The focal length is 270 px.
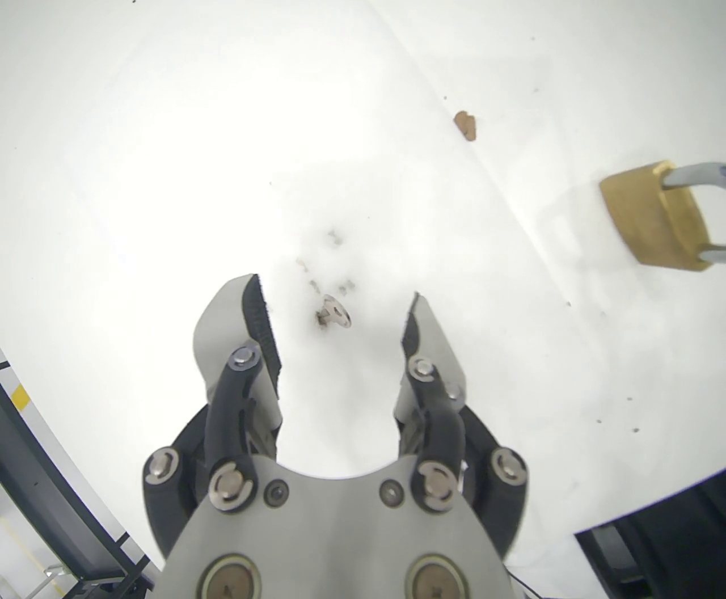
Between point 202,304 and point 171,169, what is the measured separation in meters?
0.08

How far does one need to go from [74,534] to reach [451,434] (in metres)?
1.12

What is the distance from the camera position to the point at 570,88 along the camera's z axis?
11.2 centimetres

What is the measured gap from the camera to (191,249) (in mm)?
165

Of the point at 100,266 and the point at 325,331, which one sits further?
the point at 100,266

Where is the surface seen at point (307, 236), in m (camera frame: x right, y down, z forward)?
(-0.020, -0.036, 0.149)

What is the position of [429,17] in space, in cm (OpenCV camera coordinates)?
(4.0, -13.3, 11.7)

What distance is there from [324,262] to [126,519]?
311 mm

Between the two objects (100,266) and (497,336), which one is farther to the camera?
(100,266)

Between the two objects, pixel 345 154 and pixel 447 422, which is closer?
pixel 447 422

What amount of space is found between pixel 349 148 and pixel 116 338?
0.679ft

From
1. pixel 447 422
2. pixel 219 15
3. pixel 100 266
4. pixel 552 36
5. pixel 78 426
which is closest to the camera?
pixel 447 422

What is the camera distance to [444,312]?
0.14m

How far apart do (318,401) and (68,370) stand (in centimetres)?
21.7

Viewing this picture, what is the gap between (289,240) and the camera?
15.1 centimetres

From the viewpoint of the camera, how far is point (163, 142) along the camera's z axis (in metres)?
0.15

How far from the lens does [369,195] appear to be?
138 millimetres

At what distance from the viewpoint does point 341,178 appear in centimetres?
13.9

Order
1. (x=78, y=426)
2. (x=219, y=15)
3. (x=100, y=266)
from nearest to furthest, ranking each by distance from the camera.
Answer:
(x=219, y=15) < (x=100, y=266) < (x=78, y=426)

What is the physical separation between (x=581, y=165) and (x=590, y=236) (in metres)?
0.03

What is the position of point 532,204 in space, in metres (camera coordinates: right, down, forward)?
(0.090, -0.047, 0.125)

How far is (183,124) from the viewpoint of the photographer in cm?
14.9

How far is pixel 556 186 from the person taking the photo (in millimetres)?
122
